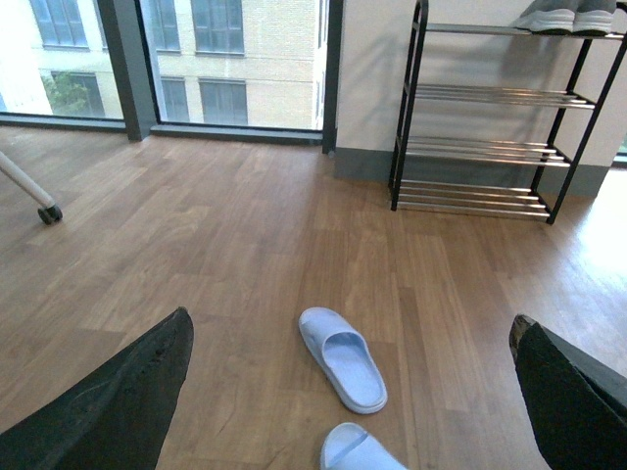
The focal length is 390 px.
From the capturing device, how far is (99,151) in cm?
167.7

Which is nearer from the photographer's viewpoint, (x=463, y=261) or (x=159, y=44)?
(x=463, y=261)

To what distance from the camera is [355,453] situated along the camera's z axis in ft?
1.755

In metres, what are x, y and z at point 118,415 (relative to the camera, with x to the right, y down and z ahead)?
(-0.034, 0.031, 0.068)

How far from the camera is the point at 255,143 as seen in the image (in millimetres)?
1839

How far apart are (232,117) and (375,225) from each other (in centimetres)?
117.6

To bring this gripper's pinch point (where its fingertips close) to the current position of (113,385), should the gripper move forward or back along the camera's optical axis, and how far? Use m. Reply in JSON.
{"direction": "back", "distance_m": 0.032}

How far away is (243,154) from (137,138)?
586 mm

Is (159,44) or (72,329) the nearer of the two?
(72,329)

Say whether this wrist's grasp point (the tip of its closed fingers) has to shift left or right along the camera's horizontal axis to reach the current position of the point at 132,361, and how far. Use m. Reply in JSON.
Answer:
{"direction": "left", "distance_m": 0.044}

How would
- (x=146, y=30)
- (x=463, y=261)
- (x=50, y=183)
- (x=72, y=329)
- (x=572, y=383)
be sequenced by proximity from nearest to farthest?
(x=572, y=383)
(x=72, y=329)
(x=463, y=261)
(x=50, y=183)
(x=146, y=30)

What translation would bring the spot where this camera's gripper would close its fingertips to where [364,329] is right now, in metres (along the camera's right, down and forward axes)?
(0.096, 0.158, 0.688)

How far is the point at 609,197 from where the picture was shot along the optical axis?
54.62 inches

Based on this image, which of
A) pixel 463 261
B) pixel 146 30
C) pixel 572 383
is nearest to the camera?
pixel 572 383

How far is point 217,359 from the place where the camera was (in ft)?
2.349

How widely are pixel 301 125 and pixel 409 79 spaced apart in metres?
0.888

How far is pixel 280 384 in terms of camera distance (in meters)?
0.677

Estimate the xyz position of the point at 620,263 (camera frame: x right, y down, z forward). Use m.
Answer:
(0.803, 0.060, 1.011)

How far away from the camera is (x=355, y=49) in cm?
121.6

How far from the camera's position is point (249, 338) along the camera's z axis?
0.760 m

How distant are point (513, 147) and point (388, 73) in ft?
1.608

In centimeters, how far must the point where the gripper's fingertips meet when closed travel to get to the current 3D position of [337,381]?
60.4

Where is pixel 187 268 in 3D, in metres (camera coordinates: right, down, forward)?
(-0.303, 0.068, 0.943)

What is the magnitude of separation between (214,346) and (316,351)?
0.649 feet

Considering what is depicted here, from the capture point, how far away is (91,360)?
70.4 cm

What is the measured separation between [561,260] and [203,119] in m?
1.713

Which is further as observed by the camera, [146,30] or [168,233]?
[146,30]
